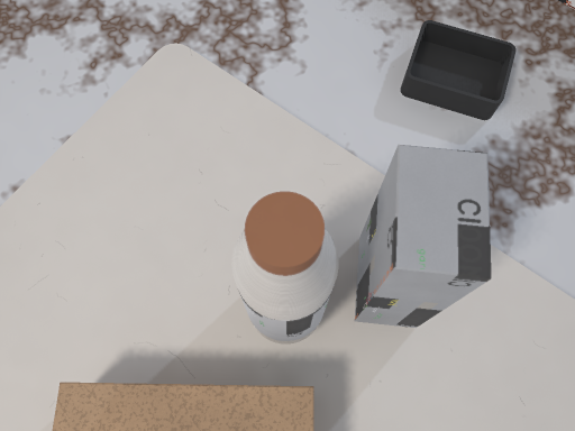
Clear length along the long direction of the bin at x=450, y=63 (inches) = 2.6
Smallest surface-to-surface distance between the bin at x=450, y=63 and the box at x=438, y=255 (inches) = 4.3
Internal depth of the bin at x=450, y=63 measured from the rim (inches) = 0.8
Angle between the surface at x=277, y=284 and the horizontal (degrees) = 69
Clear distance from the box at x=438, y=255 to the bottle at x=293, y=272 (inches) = 0.8
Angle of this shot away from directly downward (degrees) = 20
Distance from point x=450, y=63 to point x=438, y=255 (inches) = 9.5
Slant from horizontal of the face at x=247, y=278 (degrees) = 69
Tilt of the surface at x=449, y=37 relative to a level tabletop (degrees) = 90
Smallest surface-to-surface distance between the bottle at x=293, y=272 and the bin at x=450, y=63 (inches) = 6.2
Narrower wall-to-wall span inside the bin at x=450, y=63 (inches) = 2.0
